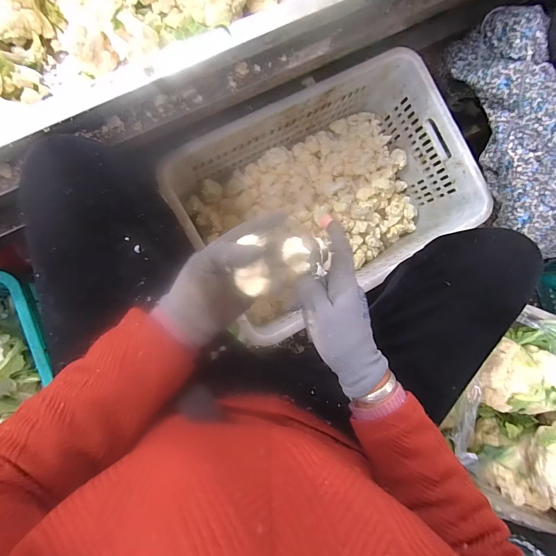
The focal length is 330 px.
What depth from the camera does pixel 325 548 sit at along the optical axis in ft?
0.495

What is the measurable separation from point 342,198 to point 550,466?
0.627 m

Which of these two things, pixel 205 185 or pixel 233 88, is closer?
pixel 233 88

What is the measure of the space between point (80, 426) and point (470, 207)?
2.297 feet

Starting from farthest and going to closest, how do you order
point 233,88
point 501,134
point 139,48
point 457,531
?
point 501,134 > point 233,88 > point 139,48 > point 457,531

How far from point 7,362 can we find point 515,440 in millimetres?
958

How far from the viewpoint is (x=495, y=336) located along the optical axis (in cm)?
39.7

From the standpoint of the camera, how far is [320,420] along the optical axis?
1.196ft

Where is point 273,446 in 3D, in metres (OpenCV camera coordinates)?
(-0.003, 0.101, 0.198)

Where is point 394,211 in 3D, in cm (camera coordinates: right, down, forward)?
(27.6, -15.8, 78.4)

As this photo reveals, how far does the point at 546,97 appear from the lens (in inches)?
20.03

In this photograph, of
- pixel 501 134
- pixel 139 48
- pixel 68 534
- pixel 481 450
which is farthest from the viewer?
pixel 481 450

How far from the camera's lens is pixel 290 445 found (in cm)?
20.2

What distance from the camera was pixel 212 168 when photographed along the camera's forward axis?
0.658 metres

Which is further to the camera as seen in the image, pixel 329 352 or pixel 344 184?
pixel 344 184

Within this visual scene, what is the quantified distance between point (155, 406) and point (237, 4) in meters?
0.466

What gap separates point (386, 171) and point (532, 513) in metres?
0.736

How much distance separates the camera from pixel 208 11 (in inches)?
15.83

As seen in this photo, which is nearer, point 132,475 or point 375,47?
point 132,475

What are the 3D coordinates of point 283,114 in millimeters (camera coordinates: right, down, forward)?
(11, -293, 596)

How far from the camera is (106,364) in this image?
0.996ft

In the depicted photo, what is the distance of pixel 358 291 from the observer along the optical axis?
32.4cm

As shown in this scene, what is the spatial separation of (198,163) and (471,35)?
0.557m
